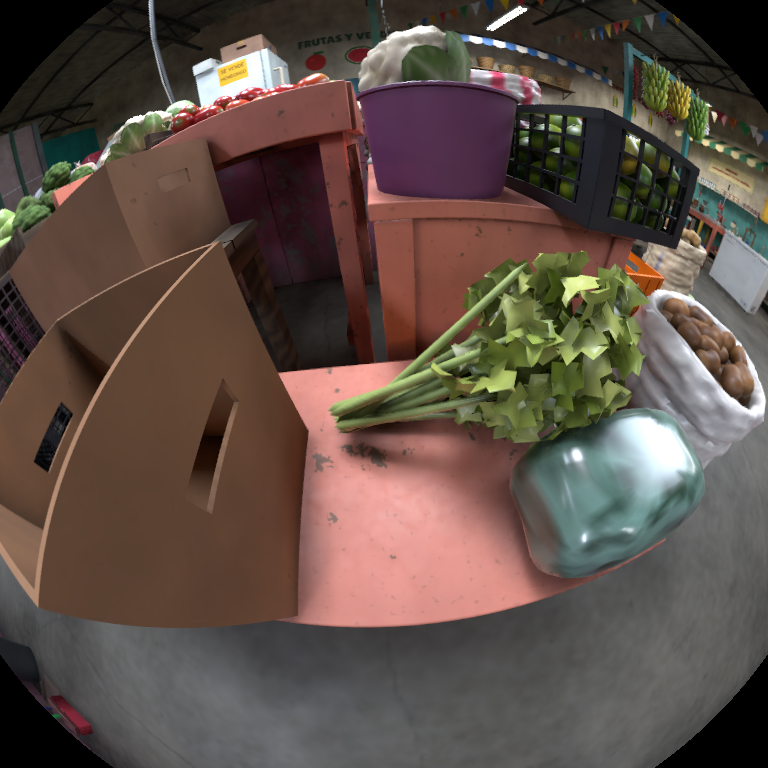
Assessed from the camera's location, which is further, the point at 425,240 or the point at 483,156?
the point at 425,240

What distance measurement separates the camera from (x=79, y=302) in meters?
0.264

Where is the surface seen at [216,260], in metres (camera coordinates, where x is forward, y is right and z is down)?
(0.169, -0.123, -0.090)

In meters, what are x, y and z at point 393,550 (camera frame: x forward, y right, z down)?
(0.268, 0.010, 0.179)

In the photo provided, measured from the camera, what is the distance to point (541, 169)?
0.266m

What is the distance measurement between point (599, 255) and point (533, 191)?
0.514 feet

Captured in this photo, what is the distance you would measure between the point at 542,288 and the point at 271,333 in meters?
0.619

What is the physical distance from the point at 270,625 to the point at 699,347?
3.773 feet

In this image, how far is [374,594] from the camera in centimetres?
23.7

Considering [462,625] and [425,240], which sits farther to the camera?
[462,625]

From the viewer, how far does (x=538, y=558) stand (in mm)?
204

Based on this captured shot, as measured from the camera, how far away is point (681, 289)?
0.768 m

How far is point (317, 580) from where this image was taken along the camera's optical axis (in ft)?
0.816

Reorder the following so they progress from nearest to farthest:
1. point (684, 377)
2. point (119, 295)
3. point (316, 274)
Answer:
point (119, 295), point (684, 377), point (316, 274)

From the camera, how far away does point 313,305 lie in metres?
1.485

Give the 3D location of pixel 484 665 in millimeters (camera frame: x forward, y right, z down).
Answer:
(436, 259, 726)

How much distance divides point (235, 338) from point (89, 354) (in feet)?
0.894

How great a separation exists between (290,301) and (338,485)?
4.745ft

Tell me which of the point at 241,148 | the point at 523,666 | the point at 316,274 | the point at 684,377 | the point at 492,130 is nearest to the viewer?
the point at 492,130

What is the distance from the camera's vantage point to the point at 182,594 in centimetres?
9.3

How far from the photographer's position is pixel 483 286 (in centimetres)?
24.7

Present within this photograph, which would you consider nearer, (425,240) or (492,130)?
(492,130)

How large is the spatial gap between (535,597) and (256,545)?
283 mm
